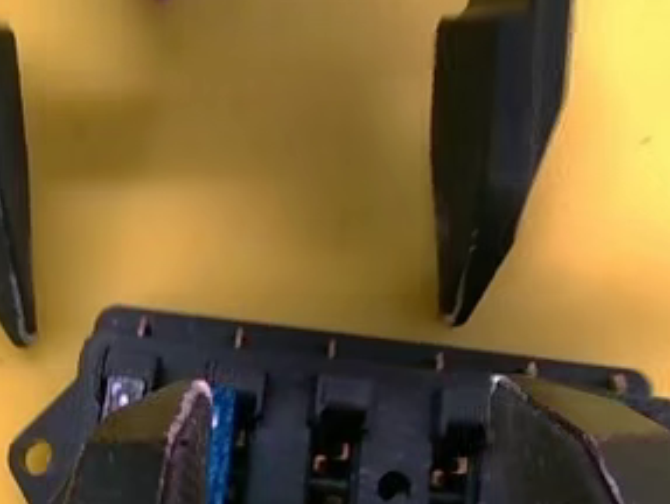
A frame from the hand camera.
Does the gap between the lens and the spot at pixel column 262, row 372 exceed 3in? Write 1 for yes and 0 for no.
1

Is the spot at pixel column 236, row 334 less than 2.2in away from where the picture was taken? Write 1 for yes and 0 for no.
0

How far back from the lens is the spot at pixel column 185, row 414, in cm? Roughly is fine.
8cm

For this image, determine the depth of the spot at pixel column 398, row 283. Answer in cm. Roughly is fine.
16cm

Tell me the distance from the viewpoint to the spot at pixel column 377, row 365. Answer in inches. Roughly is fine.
6in

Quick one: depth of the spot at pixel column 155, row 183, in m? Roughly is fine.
0.16m

